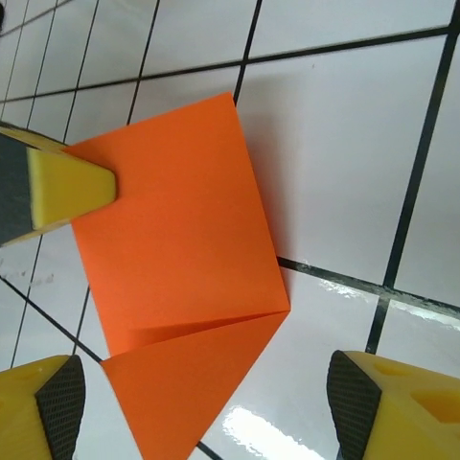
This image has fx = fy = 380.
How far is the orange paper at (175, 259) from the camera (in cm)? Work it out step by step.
True span ≈ 14.3 cm
Edge pixels: (138, 122), (217, 413)
Apparent span = √((217 - 138)² + (413 - 122)²) = 302 px
Distance = focal length · true span / apparent span = 380 · 14.3 / 302 = 18.0 cm
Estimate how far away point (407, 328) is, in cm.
13.4
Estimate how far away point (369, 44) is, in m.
0.16
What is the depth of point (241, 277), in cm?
17.0
